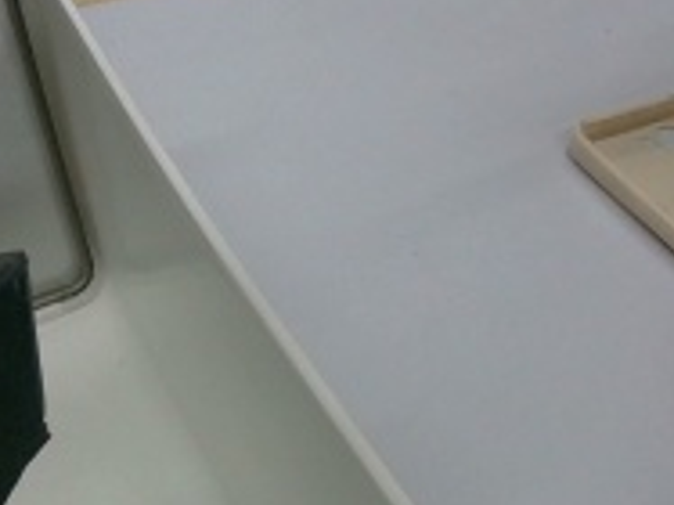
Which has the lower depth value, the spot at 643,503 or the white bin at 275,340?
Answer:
The white bin at 275,340 is closer to the camera.
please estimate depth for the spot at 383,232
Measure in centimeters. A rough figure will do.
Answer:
It's roughly 30 centimeters from the lens.
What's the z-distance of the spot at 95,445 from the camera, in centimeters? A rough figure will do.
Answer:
The camera is 23 centimeters from the spot at 95,445.
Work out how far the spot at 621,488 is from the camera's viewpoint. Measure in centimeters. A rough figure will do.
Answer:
24 centimeters or so.
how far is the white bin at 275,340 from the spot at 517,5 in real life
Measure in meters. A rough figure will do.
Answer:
My estimate is 0.36 meters.
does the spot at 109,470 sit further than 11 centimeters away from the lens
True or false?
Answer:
true
